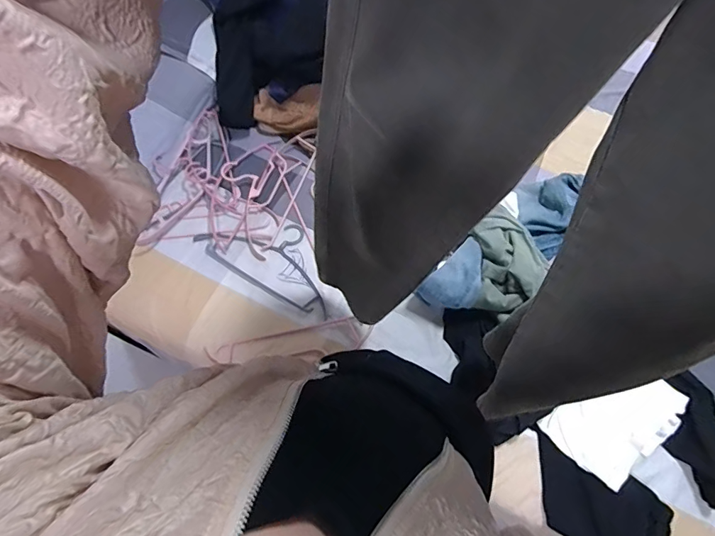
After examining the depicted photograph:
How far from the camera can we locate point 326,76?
1.639 feet

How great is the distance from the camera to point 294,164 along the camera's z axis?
3.925 ft

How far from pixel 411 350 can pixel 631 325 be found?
631 mm

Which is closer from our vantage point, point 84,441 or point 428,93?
point 84,441

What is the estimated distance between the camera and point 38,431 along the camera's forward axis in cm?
17.7

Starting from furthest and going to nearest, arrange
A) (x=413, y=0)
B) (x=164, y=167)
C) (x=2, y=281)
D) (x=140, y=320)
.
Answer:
(x=164, y=167), (x=140, y=320), (x=413, y=0), (x=2, y=281)

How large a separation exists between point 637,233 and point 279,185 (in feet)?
3.130

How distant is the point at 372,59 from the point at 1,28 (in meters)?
0.365

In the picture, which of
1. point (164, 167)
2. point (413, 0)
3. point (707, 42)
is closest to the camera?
point (707, 42)

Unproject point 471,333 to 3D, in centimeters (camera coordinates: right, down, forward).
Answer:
(25.8, 14.9, 95.8)

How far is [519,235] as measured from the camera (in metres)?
0.918

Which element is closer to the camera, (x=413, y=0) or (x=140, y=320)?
(x=413, y=0)

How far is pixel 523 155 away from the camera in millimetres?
367

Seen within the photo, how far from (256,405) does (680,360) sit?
1.157ft

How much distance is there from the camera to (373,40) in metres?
0.411

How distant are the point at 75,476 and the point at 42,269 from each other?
0.086 metres

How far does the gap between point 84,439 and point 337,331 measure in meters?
0.822

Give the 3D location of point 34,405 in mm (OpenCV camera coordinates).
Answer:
(-140, 60, 183)

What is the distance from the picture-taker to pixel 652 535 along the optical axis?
0.809 meters

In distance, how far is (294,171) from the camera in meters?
1.187

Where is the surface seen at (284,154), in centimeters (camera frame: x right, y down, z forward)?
(-20.7, -32.4, 120.1)

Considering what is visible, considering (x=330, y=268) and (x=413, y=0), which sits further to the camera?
(x=330, y=268)

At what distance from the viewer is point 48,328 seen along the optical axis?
18.0cm
